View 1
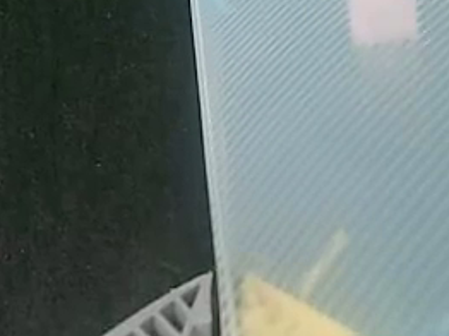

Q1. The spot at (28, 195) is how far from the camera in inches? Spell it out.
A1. ten inches

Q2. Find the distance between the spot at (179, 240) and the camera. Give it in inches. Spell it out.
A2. ten inches

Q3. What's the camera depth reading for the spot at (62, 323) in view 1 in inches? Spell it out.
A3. ten inches

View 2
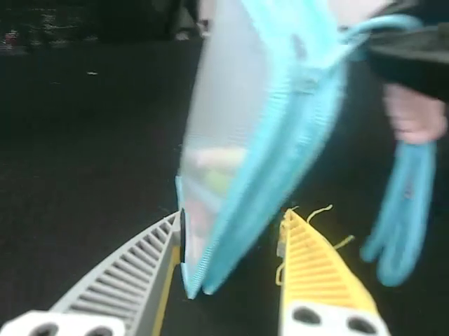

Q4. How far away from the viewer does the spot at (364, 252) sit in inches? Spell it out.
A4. eleven inches

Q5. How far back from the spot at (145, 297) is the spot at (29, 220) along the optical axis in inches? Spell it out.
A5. eight inches

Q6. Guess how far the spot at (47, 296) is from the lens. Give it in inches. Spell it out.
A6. ten inches

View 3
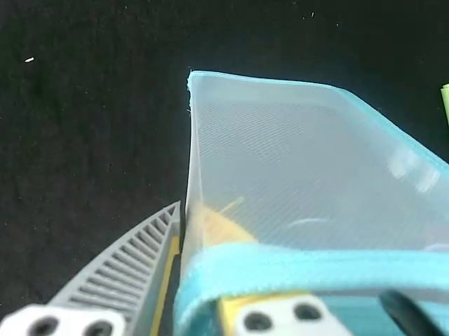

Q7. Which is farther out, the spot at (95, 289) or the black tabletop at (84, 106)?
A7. the black tabletop at (84, 106)

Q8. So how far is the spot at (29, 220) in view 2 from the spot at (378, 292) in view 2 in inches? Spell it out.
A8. thirteen inches

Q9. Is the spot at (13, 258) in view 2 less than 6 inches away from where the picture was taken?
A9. no

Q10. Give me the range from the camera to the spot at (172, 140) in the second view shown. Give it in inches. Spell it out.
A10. fourteen inches

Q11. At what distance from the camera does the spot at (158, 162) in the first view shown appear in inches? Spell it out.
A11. ten inches

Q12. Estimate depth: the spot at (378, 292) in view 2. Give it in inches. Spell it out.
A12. eleven inches

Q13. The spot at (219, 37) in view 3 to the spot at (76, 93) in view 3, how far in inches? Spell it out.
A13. five inches

